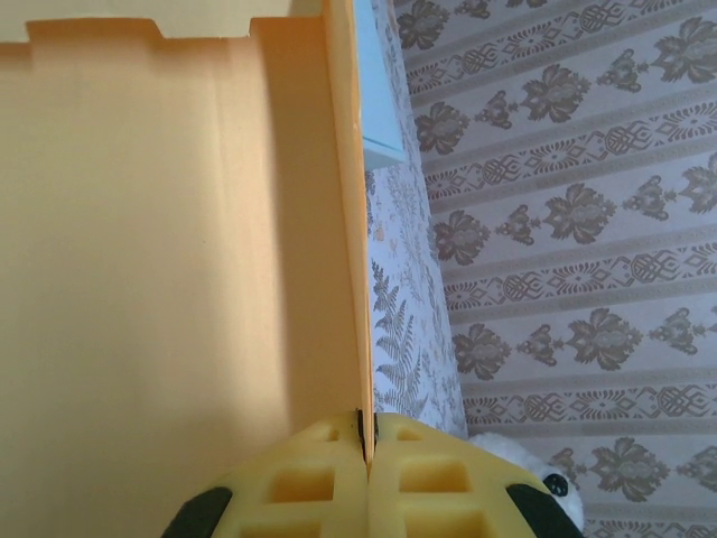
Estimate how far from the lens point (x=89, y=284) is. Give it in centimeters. 12.1 cm
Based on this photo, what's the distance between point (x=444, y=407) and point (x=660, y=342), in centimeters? 24.2 cm
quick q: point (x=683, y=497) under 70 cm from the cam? yes
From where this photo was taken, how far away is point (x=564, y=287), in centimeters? 49.5 cm
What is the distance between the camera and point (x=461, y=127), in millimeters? 543 mm
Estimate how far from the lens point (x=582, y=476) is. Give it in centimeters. 48.7 cm
